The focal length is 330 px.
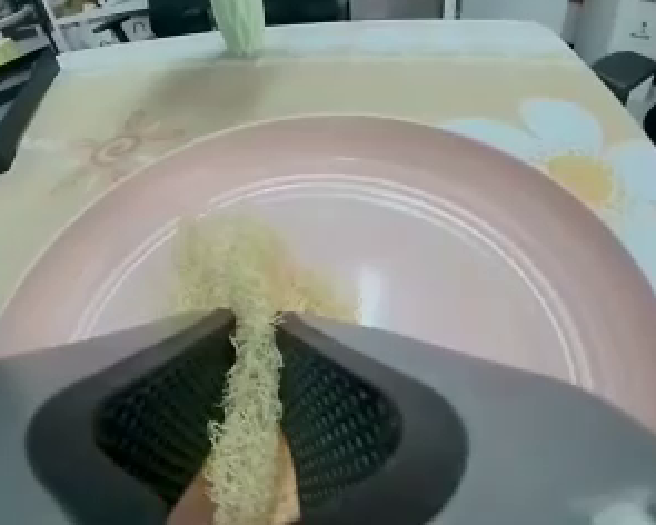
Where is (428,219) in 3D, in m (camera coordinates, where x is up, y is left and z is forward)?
(0.019, -0.048, 0.162)

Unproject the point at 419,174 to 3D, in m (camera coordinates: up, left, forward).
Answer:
(0.043, -0.048, 0.169)

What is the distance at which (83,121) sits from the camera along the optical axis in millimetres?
255

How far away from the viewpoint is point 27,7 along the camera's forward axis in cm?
172.2

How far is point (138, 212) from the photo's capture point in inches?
6.17

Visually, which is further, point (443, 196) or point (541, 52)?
point (541, 52)

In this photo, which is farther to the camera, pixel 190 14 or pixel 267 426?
pixel 190 14

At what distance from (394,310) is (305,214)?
0.064m

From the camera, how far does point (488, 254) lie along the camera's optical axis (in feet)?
0.488

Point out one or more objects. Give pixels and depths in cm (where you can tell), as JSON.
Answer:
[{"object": "pink plate", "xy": [508, 234], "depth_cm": 14.9}, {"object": "sponge", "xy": [227, 263]}]

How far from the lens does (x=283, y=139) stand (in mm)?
175

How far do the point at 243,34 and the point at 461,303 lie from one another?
1.049 ft

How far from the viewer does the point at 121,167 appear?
0.212 m

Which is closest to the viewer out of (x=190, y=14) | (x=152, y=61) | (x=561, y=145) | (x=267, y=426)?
(x=267, y=426)

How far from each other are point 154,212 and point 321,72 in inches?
8.08

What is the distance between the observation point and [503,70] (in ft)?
0.841

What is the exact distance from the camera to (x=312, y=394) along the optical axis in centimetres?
10.1

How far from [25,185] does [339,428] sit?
29.0 cm
